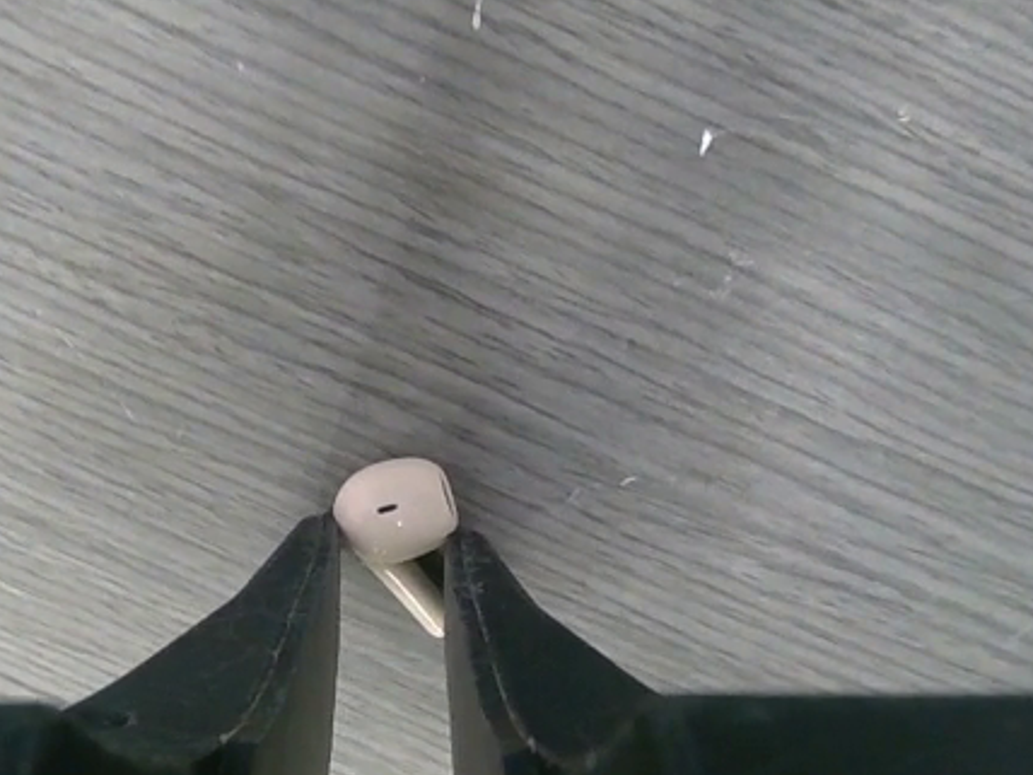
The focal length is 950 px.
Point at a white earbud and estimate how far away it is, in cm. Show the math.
Position in the image: (394, 510)
Edges: (373, 571), (456, 518)
Size in pixels = √((456 − 373)² + (571 − 518)²) = 98 px
Physical size ≈ 1.6 cm
Depth = focal length × physical size / size in pixels = 950 × 1.6 / 98 = 15.5 cm
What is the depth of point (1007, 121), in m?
0.12
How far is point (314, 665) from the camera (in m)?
0.10
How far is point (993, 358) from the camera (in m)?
0.13
